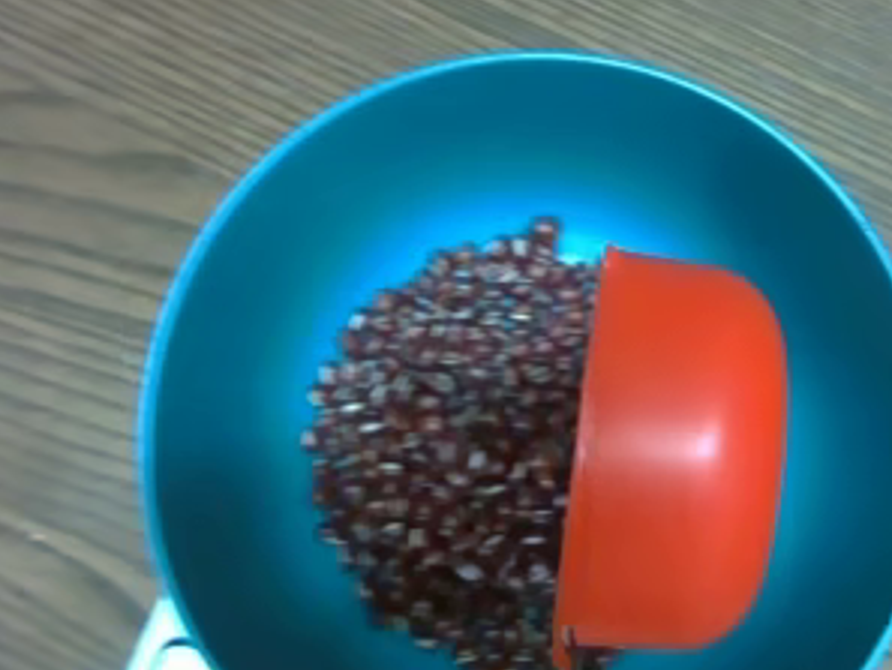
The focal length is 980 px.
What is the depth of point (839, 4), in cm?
33.5
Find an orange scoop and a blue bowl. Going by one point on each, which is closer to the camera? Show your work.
Orange scoop: pixel (683, 392), depth: about 13.3 cm
Blue bowl: pixel (497, 139), depth: about 23.7 cm
Depths: 13.3 < 23.7
Closer: orange scoop
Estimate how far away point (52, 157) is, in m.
0.30
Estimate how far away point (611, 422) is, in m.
0.13
